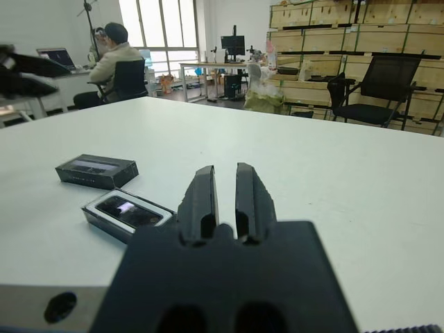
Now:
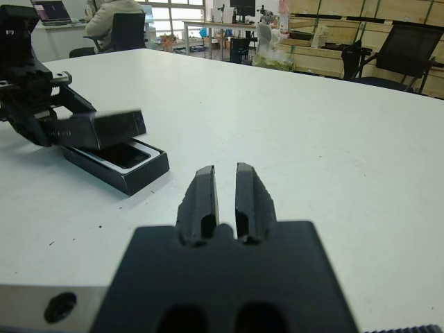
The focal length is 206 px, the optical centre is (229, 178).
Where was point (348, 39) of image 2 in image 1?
[332, 71]
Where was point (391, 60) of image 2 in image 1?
[375, 88]
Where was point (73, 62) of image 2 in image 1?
[81, 114]
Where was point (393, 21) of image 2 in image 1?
[372, 53]
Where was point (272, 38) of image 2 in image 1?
[262, 75]
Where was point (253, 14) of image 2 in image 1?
[243, 54]
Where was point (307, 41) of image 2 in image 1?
[294, 75]
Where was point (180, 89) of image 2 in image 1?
[181, 139]
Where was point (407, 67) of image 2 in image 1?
[390, 93]
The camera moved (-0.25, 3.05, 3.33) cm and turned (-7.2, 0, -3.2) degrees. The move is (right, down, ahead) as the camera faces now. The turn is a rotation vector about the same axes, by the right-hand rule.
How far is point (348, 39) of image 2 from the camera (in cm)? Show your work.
Same point in image 1: (332, 71)
Lens distortion: small
Without the rotation = (332, 71) rotated by (7.2, 0, 3.2) degrees = (347, 42)
Disparity in y = 42 - 39 = 3 px, too small to triangulate
Estimated depth ≈ 213.8 cm
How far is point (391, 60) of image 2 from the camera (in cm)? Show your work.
Same point in image 1: (375, 88)
Lens distortion: small
Without the rotation = (375, 88) rotated by (7.2, 0, 3.2) degrees = (390, 64)
Disparity in y = 64 - 60 = 4 px, too small to triangulate
Estimated depth ≈ 173.7 cm
